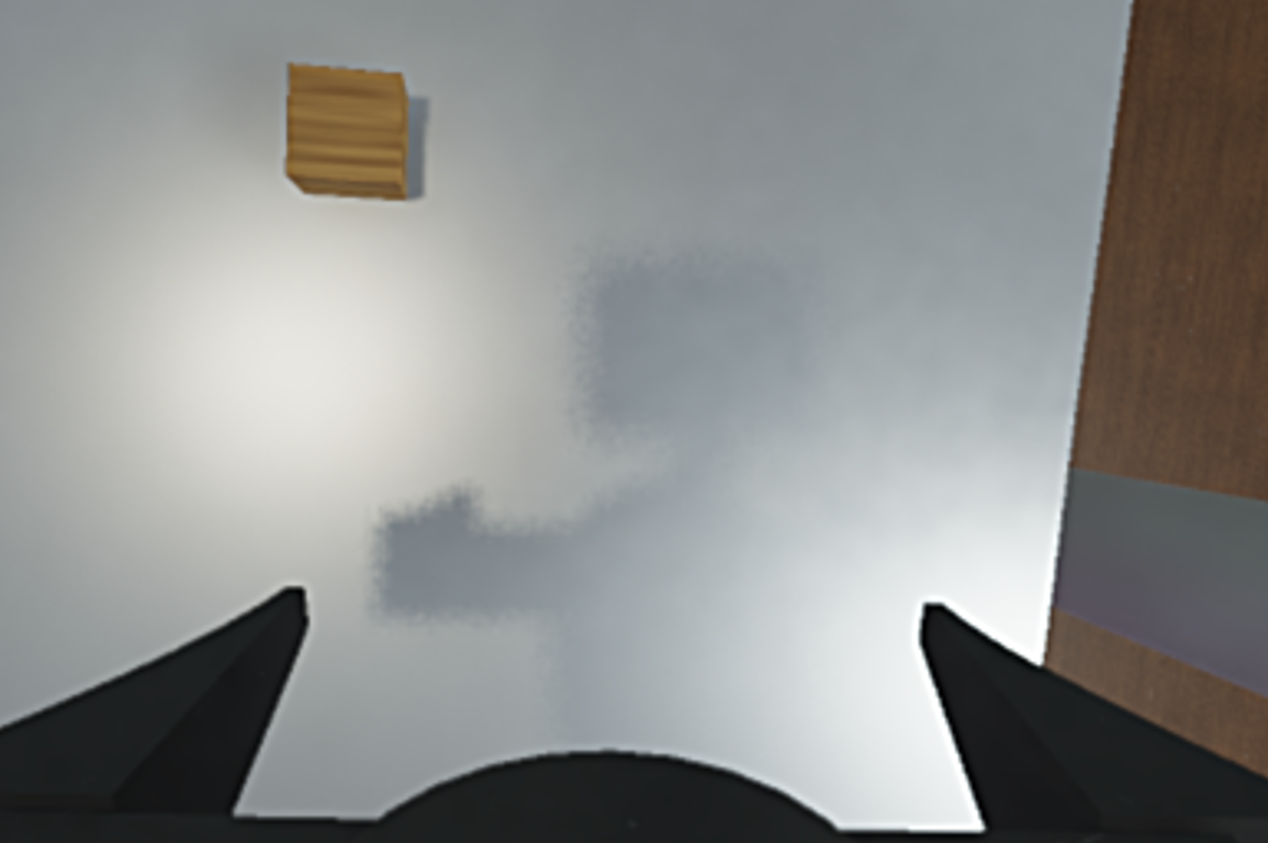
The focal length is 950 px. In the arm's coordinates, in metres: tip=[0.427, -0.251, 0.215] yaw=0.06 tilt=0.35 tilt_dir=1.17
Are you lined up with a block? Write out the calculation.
Block: at (347, 133)
Where the gripper would land: (543, 492)
Gap right in the picture ≈ -0.053 m
Gap up in the picture ≈ 0.094 m
Picture right, in the arm's axes = (cos(yaw), sin(yaw)) = (cos(0.06), sin(0.06)) = (0.998, 0.060)
Picture up, in the arm's axes = (-sin(yaw), cos(yaw)) = (-0.060, 0.998)
Move = gap right × picture right + gap up × picture up = -0.053 × (0.998, 0.060) + 0.094 × (-0.060, 0.998) = (-0.059, 0.091) m
Goal = tip + move = (0.427, -0.251) + (-0.059, 0.091) = (0.368, -0.160) m
Length of the move = √((-0.059)² + 0.091²) = 0.108 m
Lined up (within 0.02 m)? 0.108 ≥ 0.02, so no
